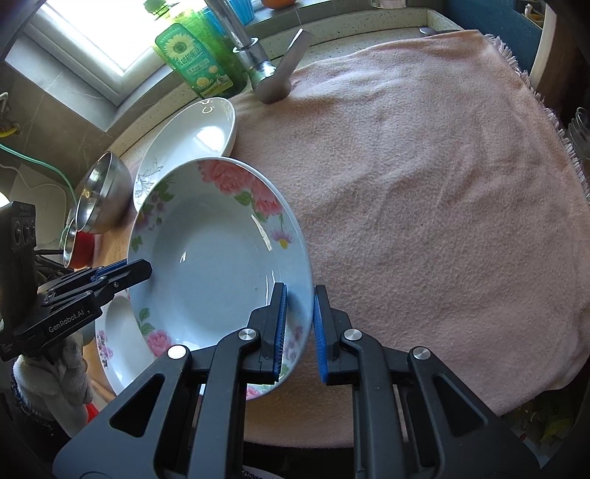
which is deeper the point at x=143, y=314 or the point at x=164, y=135
Answer: point at x=164, y=135
Could you check which is nearer to the camera, the point at x=297, y=253 or the point at x=328, y=308?
Answer: point at x=328, y=308
Any idea how far the point at x=297, y=253 is from the point at x=143, y=314? Use centimeters. Leave out the unit.
Answer: 16.1
How far is the point at x=148, y=267 from where the picture was taken? Use centimeters. Leave out the unit.
Answer: 16.7
